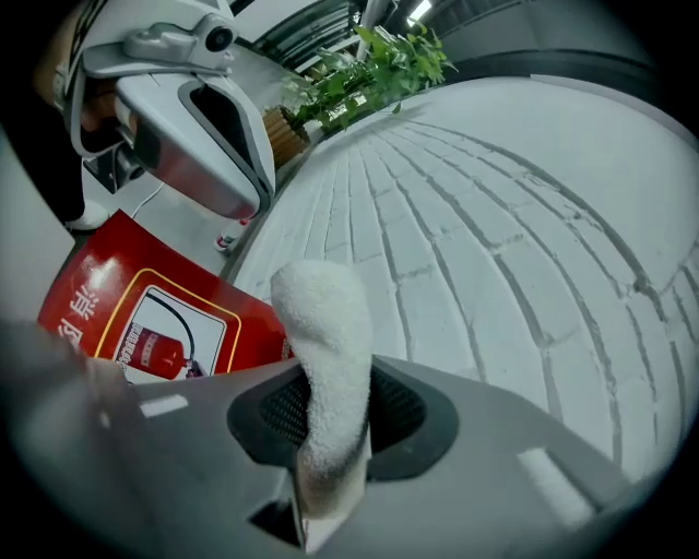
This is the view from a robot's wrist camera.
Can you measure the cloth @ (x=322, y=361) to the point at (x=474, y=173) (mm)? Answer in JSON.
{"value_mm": 382}
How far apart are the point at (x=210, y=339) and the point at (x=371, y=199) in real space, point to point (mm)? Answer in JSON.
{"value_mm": 384}
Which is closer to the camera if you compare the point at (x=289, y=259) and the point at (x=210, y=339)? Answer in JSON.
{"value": "point at (x=210, y=339)"}
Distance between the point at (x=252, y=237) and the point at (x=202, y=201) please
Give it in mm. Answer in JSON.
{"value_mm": 772}
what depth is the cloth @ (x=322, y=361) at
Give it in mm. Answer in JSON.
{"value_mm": 82}
